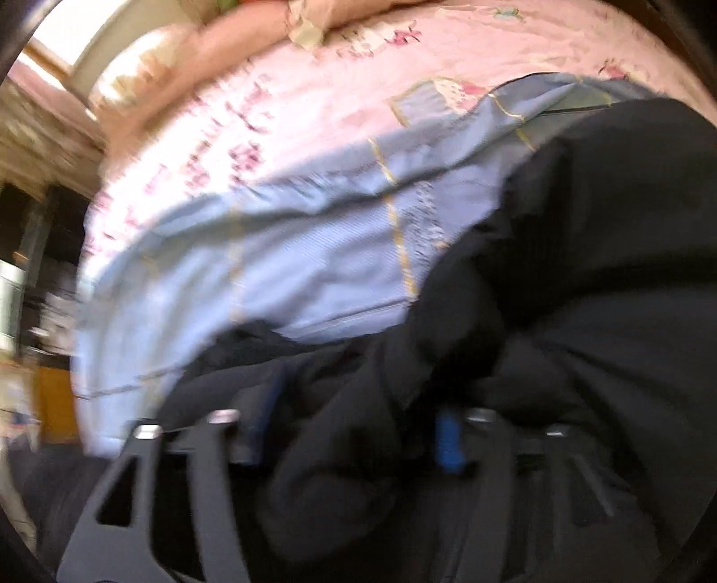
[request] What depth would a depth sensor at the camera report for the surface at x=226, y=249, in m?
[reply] About 0.264 m.
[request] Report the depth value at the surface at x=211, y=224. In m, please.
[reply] It's roughly 0.271 m from the lens.
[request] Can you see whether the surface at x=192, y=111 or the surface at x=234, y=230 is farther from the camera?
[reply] The surface at x=192, y=111, it's more distant.
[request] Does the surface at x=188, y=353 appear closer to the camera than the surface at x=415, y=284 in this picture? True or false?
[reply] false
